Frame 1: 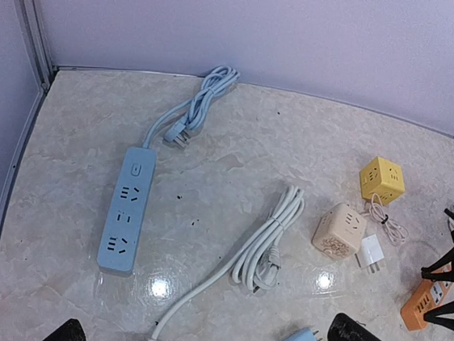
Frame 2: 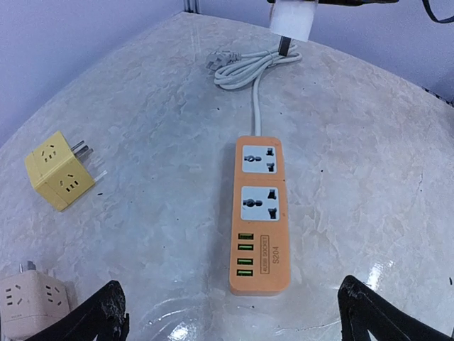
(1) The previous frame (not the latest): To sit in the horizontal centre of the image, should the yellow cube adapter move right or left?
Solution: left
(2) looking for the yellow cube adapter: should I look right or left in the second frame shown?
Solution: left
